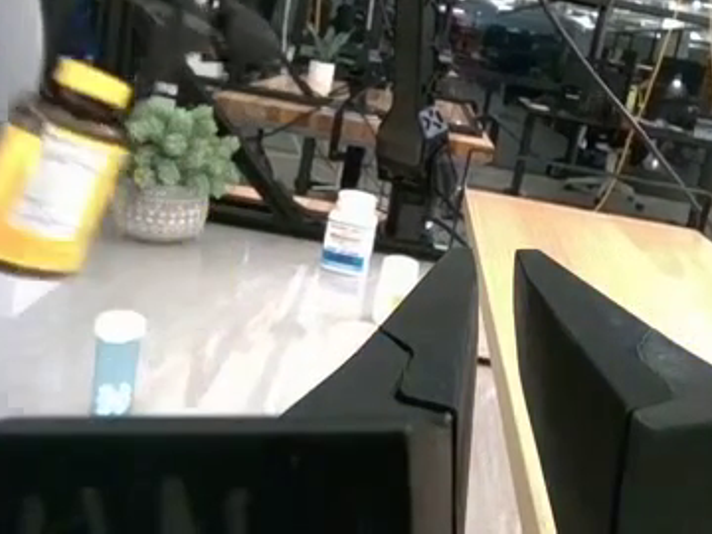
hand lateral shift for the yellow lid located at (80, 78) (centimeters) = left 24.0
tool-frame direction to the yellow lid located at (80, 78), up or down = down
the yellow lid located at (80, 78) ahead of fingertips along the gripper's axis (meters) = 0.297
